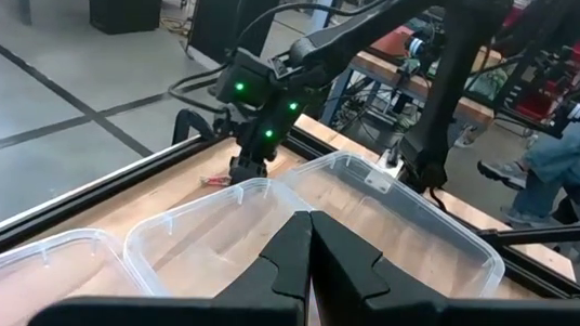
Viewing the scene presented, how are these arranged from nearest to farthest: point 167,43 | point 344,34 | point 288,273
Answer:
point 288,273, point 344,34, point 167,43

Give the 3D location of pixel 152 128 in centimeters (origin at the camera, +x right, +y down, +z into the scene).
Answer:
(-84.7, -21.2, 212.9)

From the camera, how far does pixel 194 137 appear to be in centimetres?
68.3

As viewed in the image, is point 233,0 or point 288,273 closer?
point 288,273

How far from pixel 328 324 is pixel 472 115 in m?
1.61

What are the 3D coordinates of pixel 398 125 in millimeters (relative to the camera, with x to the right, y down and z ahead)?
(859, -299, 2799)

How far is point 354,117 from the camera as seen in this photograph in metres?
2.66

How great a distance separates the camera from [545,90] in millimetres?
1684

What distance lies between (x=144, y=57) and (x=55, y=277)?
9.355 ft

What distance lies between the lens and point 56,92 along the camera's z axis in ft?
7.00

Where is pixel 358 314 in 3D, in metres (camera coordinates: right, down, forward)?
(0.012, 0.027, 0.063)

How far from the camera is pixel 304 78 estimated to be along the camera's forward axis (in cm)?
48.0

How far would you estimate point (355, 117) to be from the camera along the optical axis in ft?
8.75

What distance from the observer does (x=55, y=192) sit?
1522mm

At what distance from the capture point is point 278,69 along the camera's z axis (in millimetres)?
482

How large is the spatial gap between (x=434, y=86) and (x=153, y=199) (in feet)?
1.58

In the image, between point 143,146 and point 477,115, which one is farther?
point 143,146

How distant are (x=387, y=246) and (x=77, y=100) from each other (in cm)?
219.9

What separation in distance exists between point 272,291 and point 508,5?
1.858 ft

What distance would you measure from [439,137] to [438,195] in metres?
0.23

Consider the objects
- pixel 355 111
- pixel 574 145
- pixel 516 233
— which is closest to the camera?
pixel 516 233

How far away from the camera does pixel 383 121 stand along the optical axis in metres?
2.76

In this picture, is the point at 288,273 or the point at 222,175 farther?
the point at 222,175
